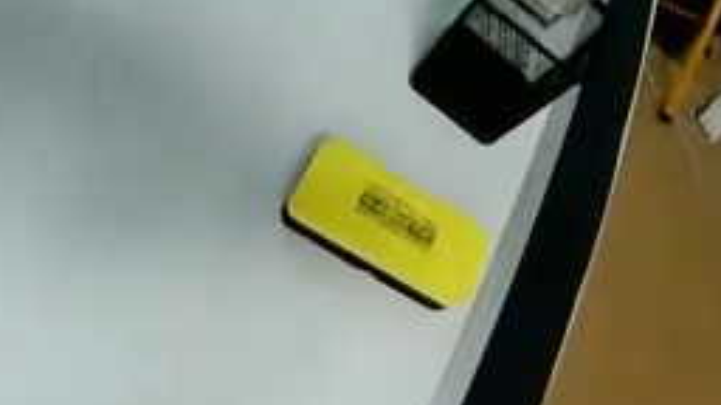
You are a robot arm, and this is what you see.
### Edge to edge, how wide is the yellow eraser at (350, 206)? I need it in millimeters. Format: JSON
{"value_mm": 53}

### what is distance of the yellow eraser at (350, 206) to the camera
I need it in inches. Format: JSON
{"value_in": 12.1}

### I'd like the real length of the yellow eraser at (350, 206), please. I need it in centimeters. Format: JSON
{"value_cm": 10.9}

